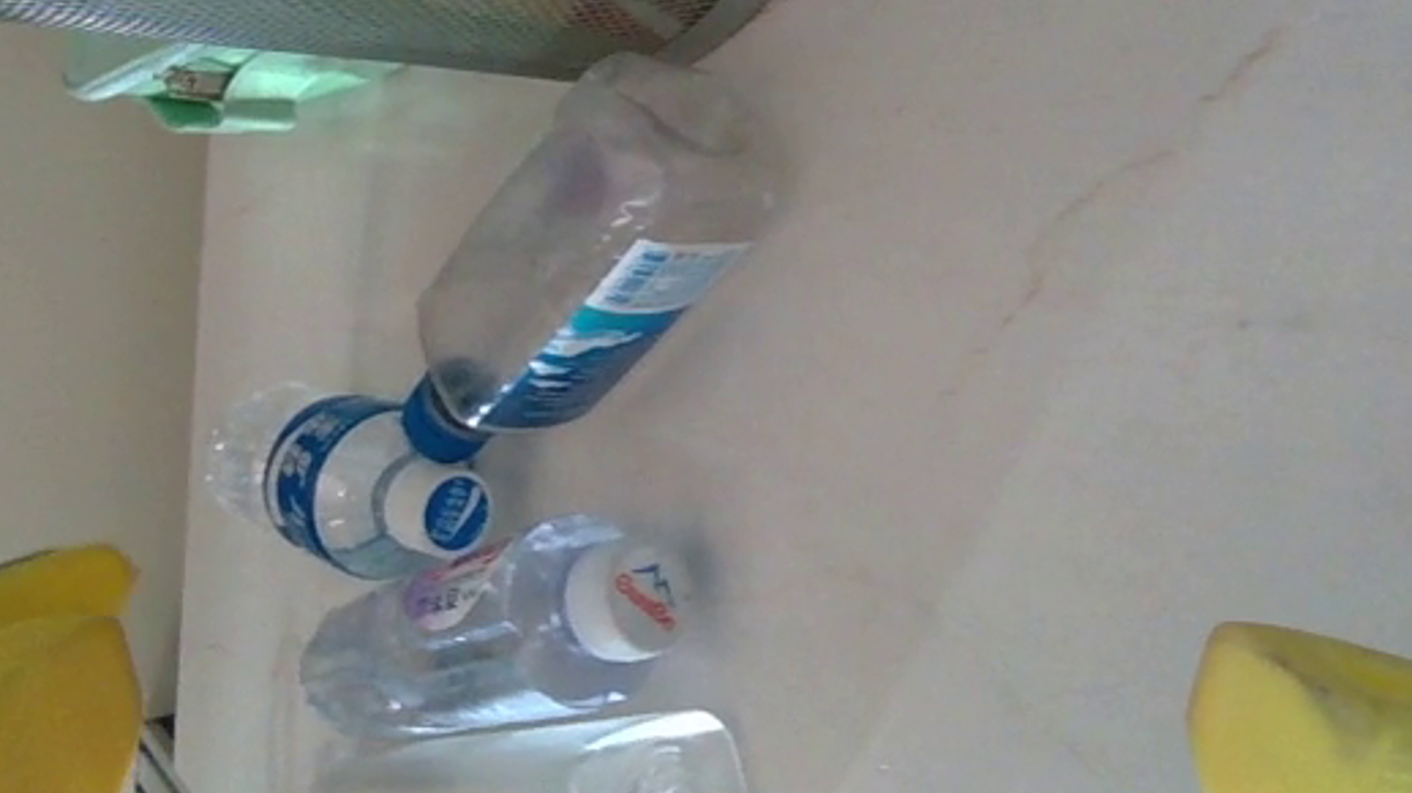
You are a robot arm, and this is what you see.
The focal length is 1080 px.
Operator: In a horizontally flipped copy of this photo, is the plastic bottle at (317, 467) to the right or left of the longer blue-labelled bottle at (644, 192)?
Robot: Right
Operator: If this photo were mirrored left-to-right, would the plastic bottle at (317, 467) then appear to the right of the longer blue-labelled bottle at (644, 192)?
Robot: Yes
